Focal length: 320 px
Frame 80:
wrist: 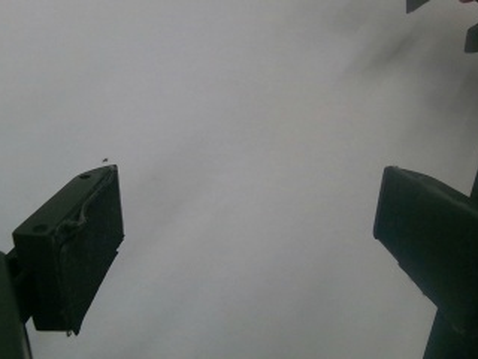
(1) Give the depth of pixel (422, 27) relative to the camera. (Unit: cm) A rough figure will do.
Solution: 39 cm
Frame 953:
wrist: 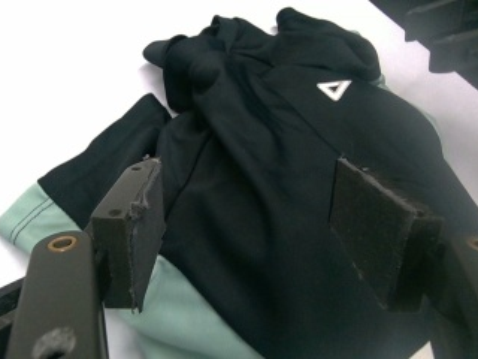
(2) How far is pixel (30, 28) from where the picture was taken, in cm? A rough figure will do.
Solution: 21 cm
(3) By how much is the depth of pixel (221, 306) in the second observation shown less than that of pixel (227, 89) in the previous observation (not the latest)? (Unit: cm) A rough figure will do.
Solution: 12 cm
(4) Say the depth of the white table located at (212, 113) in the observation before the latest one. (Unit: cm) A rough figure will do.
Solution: 25 cm
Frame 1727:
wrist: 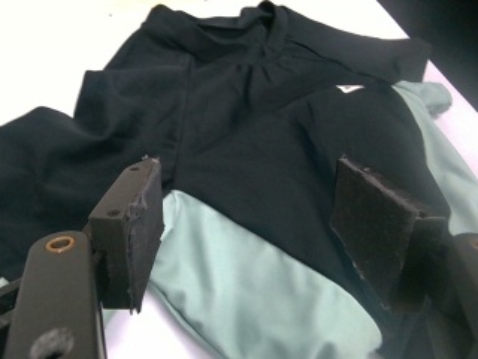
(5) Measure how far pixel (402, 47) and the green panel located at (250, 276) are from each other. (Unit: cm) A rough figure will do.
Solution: 37 cm
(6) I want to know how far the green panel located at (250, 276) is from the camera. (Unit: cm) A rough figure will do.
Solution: 17 cm
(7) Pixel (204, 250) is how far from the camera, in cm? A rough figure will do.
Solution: 17 cm
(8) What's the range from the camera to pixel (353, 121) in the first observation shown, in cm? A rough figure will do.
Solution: 29 cm
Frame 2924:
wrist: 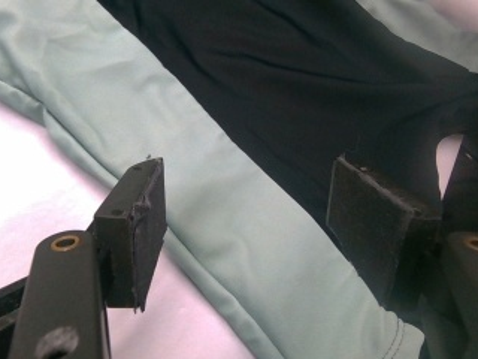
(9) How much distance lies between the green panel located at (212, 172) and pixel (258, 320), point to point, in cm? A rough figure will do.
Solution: 7 cm
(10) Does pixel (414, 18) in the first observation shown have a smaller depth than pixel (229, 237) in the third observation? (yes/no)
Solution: no
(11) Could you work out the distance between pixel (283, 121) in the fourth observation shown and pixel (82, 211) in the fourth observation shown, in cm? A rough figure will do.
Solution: 12 cm
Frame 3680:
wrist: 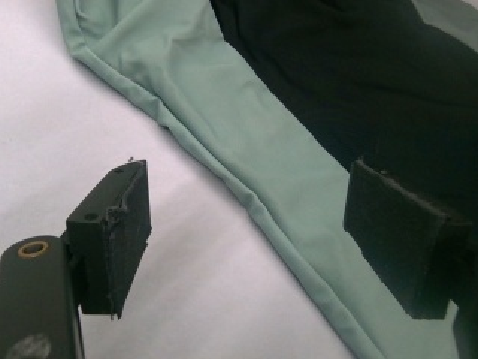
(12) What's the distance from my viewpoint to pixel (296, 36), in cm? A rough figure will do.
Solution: 22 cm
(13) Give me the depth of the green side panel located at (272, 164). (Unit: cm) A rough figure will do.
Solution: 16 cm
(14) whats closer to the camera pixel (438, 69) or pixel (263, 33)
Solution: pixel (263, 33)
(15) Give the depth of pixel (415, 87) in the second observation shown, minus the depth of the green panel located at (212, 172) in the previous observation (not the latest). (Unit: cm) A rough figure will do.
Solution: 20 cm
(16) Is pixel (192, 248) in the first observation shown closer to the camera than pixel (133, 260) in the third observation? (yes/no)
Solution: no
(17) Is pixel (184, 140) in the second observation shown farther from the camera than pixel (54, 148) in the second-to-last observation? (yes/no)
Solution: yes
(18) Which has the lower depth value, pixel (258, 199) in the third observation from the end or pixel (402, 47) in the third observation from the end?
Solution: pixel (258, 199) in the third observation from the end
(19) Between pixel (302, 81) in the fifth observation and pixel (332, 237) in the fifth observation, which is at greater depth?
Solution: pixel (302, 81) in the fifth observation
